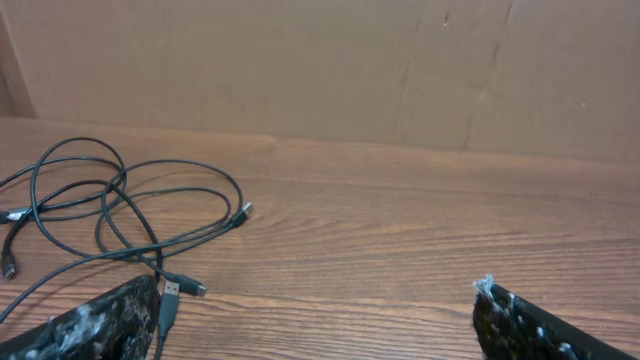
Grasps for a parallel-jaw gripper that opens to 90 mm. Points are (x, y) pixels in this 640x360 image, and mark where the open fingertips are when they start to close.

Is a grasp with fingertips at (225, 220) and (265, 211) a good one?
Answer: No

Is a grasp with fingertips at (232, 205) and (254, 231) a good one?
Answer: Yes

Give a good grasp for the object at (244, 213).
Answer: [[229, 211], [252, 225]]

